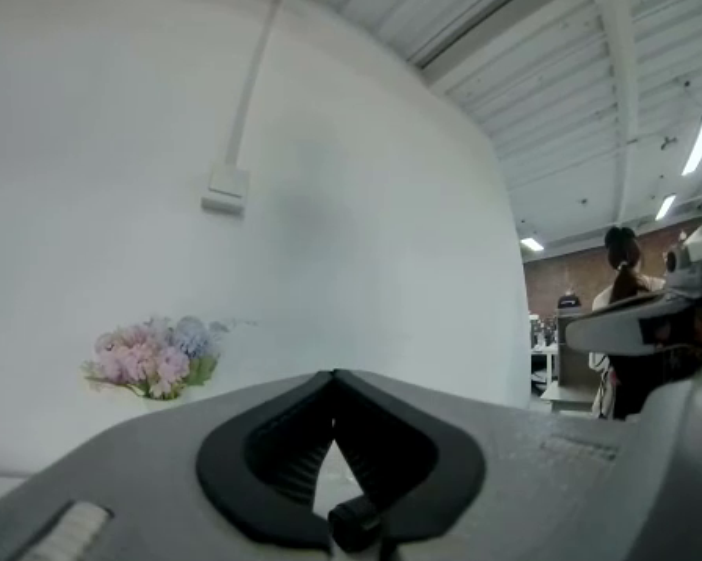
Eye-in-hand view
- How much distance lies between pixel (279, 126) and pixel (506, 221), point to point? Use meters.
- 1.826m
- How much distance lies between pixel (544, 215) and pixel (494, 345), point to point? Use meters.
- 4.417m
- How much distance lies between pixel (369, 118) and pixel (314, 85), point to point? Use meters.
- 0.246m
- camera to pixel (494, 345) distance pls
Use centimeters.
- 114.8cm
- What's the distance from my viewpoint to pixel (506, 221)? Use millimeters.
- 1667mm
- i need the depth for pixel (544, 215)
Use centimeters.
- 386.9cm
